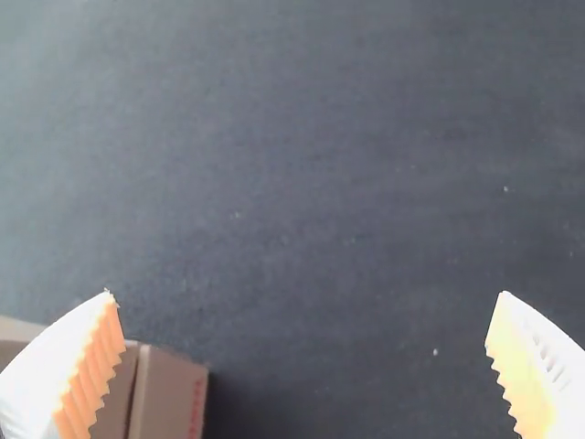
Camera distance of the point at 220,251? Somewhere near 36.4 centimetres.
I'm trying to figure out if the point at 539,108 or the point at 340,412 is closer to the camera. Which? Should be the point at 340,412.
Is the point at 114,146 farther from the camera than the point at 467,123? yes
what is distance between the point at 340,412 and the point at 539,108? Somewhere around 28.1 centimetres.
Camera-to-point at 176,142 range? 41.7 centimetres from the camera.
